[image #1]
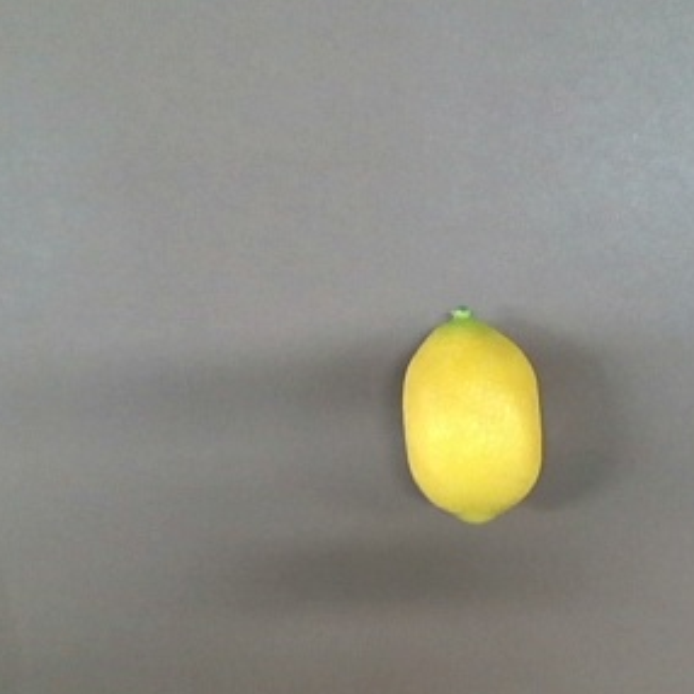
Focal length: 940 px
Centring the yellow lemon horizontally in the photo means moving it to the left.
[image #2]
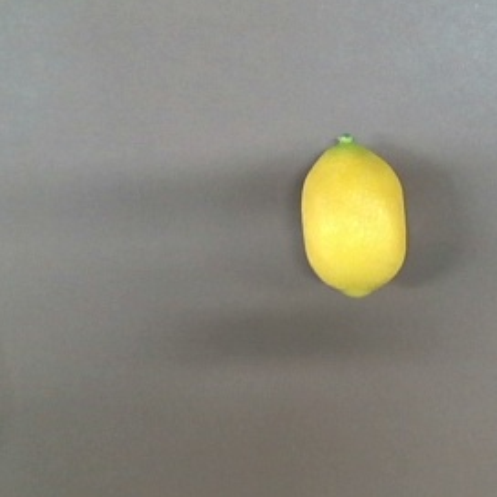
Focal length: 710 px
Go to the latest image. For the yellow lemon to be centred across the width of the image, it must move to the left.
